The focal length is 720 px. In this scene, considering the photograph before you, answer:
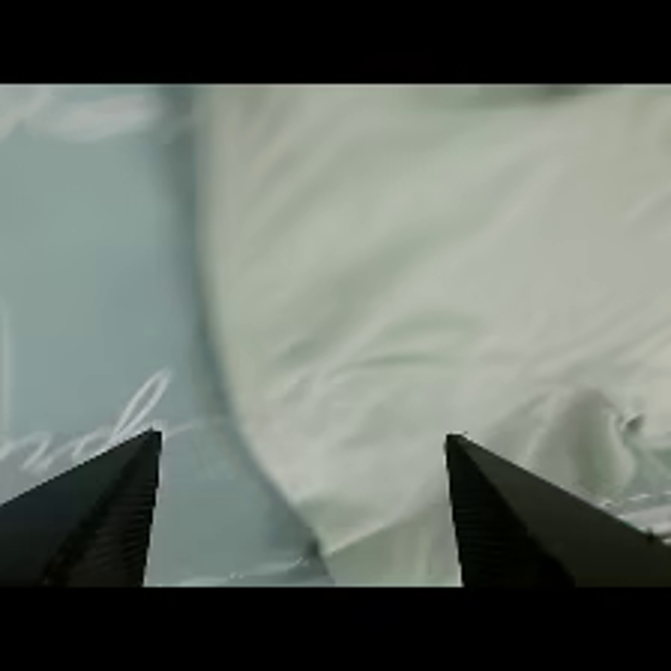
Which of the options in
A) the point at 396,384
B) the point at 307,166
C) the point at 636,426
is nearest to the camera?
the point at 307,166

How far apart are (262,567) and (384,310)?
16.7cm

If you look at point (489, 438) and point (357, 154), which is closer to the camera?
point (357, 154)

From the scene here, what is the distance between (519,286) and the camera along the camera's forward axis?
10.83 inches

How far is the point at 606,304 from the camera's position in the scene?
30.7 centimetres

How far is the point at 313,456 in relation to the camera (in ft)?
1.011

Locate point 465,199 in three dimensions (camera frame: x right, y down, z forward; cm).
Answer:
(5.1, -4.9, 23.7)

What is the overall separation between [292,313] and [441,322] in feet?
0.205

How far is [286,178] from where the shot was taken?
0.209 meters

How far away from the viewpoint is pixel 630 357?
1.141ft

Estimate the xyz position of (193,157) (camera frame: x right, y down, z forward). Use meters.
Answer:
(-0.033, -0.052, 0.197)

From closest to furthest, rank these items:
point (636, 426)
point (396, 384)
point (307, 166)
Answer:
point (307, 166), point (396, 384), point (636, 426)

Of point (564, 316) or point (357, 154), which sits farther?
point (564, 316)

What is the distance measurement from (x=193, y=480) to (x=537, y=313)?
0.507ft

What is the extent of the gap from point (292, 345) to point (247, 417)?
37 mm

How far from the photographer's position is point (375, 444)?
12.52 inches

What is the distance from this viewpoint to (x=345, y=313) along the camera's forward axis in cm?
25.4

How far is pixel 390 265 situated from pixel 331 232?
0.096 feet

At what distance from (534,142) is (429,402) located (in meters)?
0.121

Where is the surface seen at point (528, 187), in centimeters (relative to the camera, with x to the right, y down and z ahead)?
(7.3, -5.4, 24.3)

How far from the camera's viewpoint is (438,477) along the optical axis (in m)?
0.358

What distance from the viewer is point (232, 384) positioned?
259mm

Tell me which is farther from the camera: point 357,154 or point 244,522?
point 244,522
